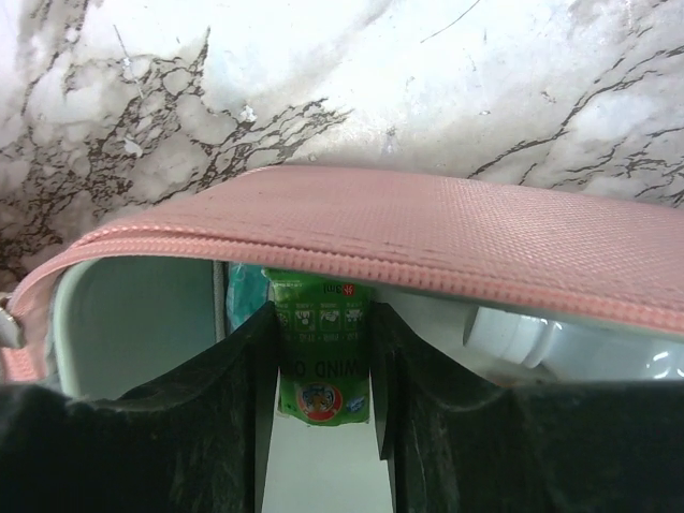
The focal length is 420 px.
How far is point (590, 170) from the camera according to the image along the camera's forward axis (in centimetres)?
13.1

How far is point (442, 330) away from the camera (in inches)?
5.97

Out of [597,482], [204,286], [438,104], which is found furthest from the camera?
[204,286]

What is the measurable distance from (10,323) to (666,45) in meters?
0.184

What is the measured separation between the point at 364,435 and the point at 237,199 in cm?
12.4

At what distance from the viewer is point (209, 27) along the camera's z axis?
5.85 inches

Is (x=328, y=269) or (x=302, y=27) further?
(x=302, y=27)

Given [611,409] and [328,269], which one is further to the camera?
[328,269]

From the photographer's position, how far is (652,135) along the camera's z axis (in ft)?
0.404

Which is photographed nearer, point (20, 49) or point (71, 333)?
point (71, 333)

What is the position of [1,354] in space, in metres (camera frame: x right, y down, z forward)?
(-0.084, 0.024, 0.103)

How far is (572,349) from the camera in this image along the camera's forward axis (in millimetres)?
105

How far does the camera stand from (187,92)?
159 millimetres

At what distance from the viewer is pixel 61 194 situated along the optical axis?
7.58 inches

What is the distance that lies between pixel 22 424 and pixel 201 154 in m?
0.147

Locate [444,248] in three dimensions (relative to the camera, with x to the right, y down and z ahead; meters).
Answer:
(0.018, -0.001, 0.075)

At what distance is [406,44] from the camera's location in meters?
0.133

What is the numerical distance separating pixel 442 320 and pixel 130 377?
104 mm

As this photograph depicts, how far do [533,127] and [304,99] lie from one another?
0.076 meters

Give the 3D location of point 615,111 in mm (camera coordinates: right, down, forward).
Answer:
(81, -43, 124)

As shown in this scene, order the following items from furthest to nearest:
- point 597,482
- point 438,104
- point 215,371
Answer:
point 438,104
point 215,371
point 597,482

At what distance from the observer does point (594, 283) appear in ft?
0.212

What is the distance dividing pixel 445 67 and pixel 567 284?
0.308ft
